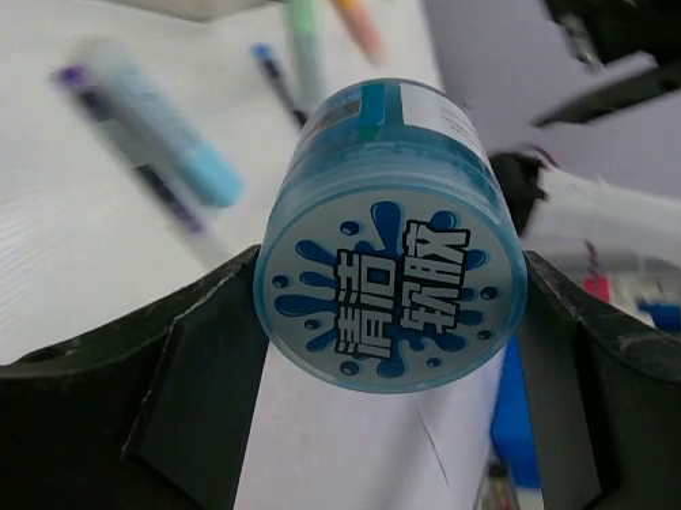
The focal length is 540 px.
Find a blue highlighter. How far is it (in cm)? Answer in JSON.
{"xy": [129, 91], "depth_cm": 29.7}
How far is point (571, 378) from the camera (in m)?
0.090
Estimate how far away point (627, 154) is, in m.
0.819
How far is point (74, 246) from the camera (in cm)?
26.0
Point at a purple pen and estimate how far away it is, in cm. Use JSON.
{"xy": [72, 78], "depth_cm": 26.7}
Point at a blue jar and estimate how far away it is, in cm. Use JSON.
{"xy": [392, 268], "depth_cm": 11.9}
